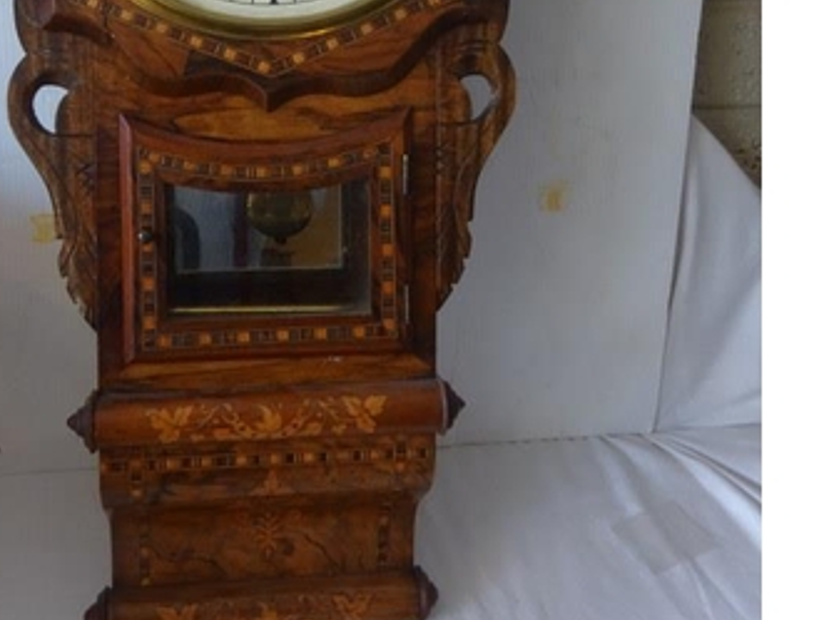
Along the camera's viewing axis, the lower clock plinth at (262, 506) is 4.3 ft out.
The camera is separated from the brass bezel by 4.0 ft.
The point at (389, 252) appears at a camera distance of 4.2 ft.
Of the point at (332, 205) and the point at (586, 6), the more distant from the viewpoint is the point at (586, 6).
The estimated depth of the point at (103, 205) from the camera is 4.1 ft.
The 3D distance between the brass bezel at (187, 3) and the lower clock plinth at (262, 506) comes to 1.2 ft.
